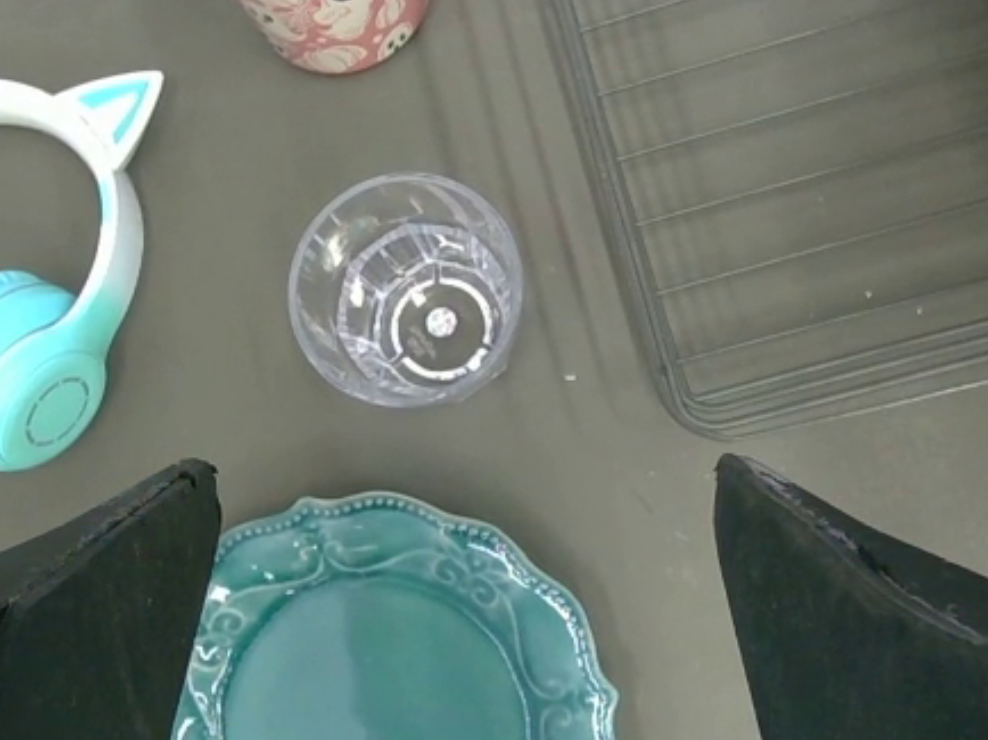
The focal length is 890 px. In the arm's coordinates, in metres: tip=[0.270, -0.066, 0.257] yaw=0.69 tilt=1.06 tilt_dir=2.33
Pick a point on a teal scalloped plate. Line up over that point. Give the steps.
Teal scalloped plate: pixel (394, 738)
Where the gripper would land: (543, 510)
Gap right in the image ≈ -0.063 m
Gap up in the image ≈ -0.094 m
Image right, in the arm's axes = (cos(yaw), sin(yaw)) = (cos(0.69), sin(0.69)) = (0.771, 0.637)
Image up, in the arm's axes = (-sin(yaw), cos(yaw)) = (-0.637, 0.771)
Move = gap right × image right + gap up × image up = -0.063 × (0.771, 0.637) + (-0.094) × (-0.637, 0.771) = (0.011, -0.113) m
Goal = tip + move = (0.270, -0.066) + (0.011, -0.113) = (0.281, -0.179) m
Distance to move = √(0.011² + (-0.113)²) = 0.114 m
Lined up to begin with (within 0.02 m)? 0.114 ≥ 0.02, so no
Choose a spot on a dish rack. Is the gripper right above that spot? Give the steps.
Dish rack: pixel (870, 101)
Where the gripper would land: (543, 510)
Gap right in the image ≈ 0.147 m
Gap up in the image ≈ 0.175 m
Image right, in the arm's axes = (cos(yaw), sin(yaw)) = (cos(0.69), sin(0.69)) = (0.771, 0.637)
Image up, in the arm's axes = (-sin(yaw), cos(yaw)) = (-0.637, 0.771)
Move = gap right × image right + gap up × image up = 0.147 × (0.771, 0.637) + 0.175 × (-0.637, 0.771) = (0.002, 0.229) m
Goal = tip + move = (0.270, -0.066) + (0.002, 0.229) = (0.272, 0.163) m
Distance to move = √(0.002² + 0.229²) = 0.229 m
Lined up (within 0.02 m)? 0.229 ≥ 0.02, so no
